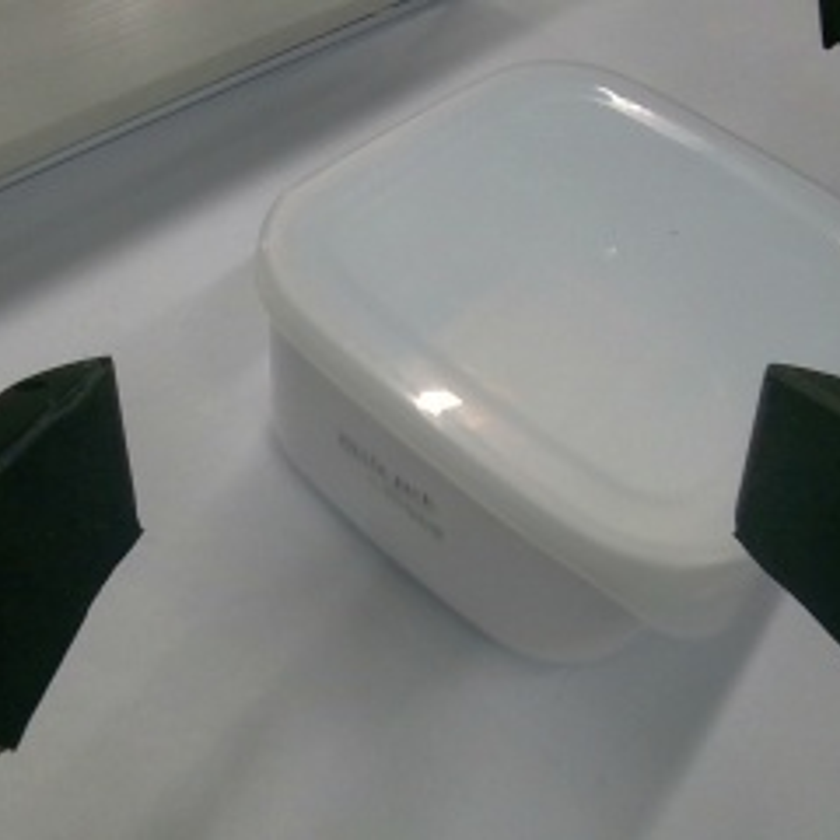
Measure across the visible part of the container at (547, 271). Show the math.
Real span ≈ 12.9 cm
Edges: (407, 567), (685, 114)
Span in the image = √((685 - 407)² + (567 - 114)²) = 532 px
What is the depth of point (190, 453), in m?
0.190
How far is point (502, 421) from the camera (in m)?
0.129
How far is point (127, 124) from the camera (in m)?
0.254
